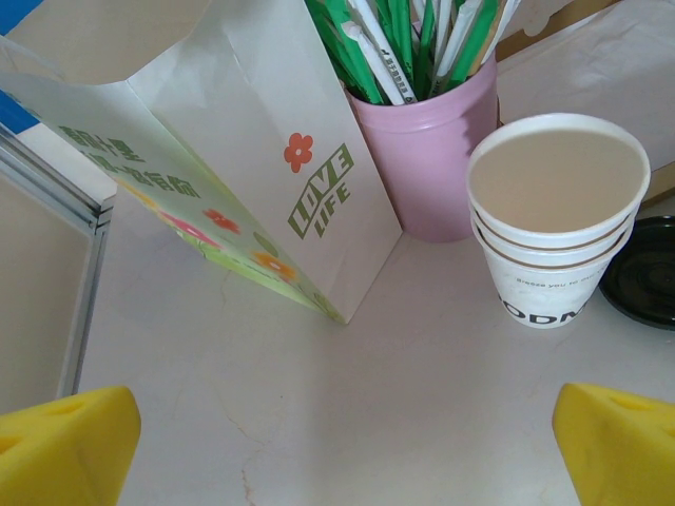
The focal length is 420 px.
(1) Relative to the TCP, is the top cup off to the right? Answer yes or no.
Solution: yes
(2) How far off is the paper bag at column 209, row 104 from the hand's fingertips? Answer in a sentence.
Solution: I estimate 0.164 meters.
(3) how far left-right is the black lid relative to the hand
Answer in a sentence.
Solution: I'd say 0.217 meters to the right.
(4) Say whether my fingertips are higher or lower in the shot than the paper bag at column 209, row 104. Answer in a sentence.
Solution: The fingertips are lower in the shot.
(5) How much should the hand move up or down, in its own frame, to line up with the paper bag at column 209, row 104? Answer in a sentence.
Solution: Move 0.050 meters up.
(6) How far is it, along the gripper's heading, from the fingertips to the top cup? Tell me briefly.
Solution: 0.150 meters from the fingertips.
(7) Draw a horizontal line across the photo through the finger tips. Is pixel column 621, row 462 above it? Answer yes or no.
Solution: No.
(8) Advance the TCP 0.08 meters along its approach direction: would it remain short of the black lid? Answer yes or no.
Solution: yes
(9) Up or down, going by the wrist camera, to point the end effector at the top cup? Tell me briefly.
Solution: Up, in the camera frame.
